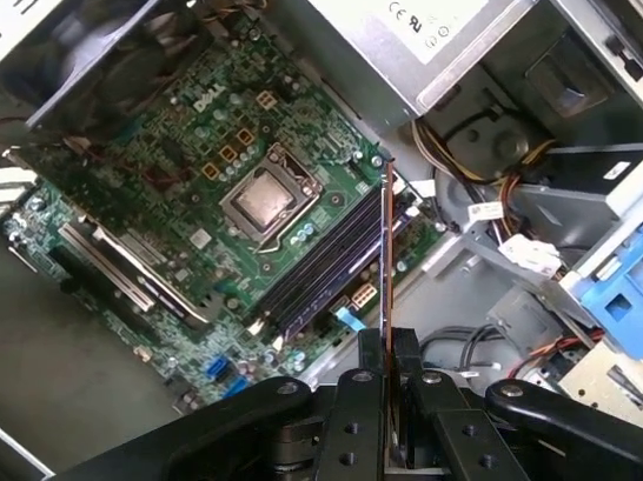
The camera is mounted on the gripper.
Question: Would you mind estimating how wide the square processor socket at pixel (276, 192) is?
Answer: 6.7 centimetres

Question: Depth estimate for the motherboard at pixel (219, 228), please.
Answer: 35.8 centimetres

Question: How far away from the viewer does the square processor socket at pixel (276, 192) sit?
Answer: 35.3 centimetres

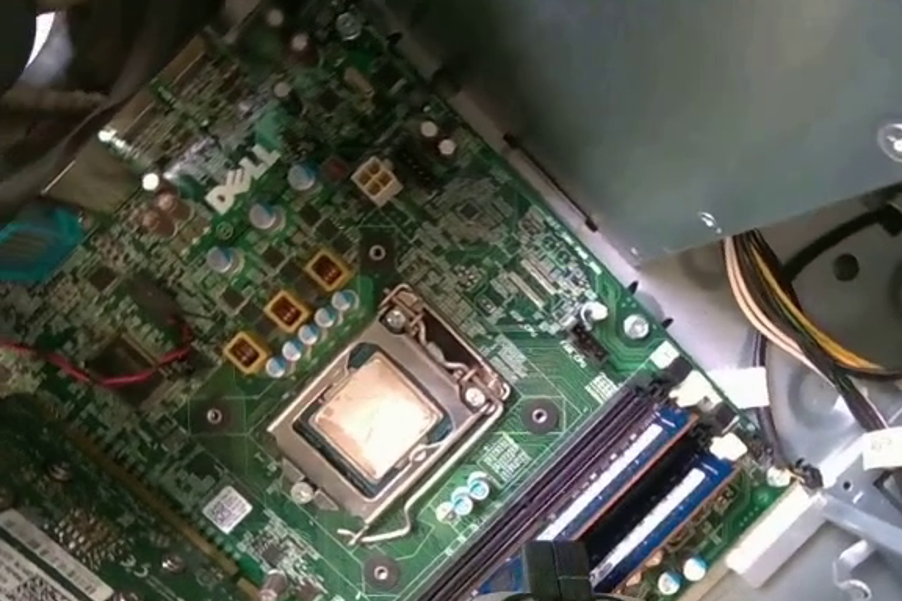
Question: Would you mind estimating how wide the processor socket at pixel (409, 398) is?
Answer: 6.7 centimetres

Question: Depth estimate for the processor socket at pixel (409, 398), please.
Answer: 19.9 centimetres

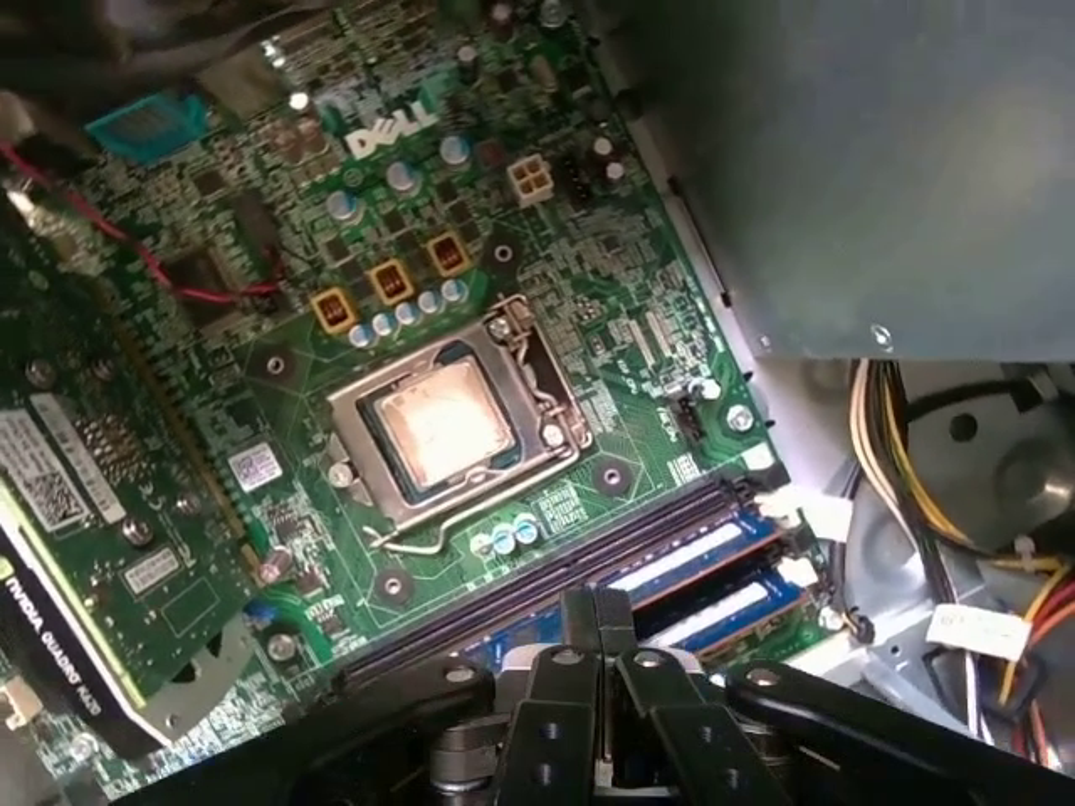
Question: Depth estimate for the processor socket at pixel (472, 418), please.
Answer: 19.6 centimetres

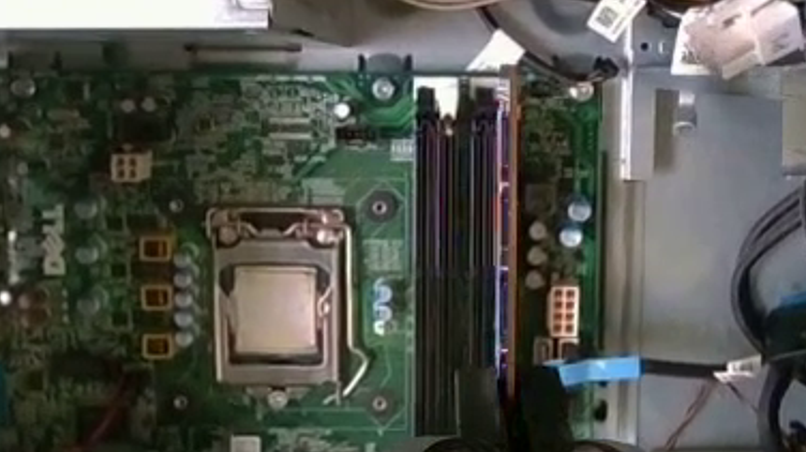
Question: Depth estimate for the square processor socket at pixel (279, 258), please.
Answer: 31.1 centimetres

